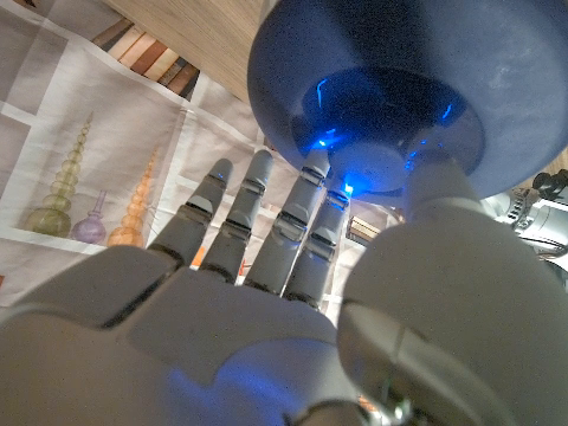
Operator: Estimate the depth separation of the surface at <111, 163> relative to the surface at <509, 199>. Report lengths in millimeters.
Robot: Roughly 162 mm.
Operator: which is deeper the surface at <147, 120> or the surface at <78, 194>
Robot: The surface at <147, 120>.
Operator: Which is closer to where the photo was taken from, the surface at <6, 18> or the surface at <387, 139>?
Robot: The surface at <387, 139>.
Operator: Estimate the real-world distance between the surface at <111, 163> and the surface at <136, 223>. Report lengths in millimeters.
Robot: Roughly 108 mm.
Operator: I'd like the distance from the camera to the surface at <136, 223>. Report lengths in millimeters.
Robot: Roughly 494 mm.
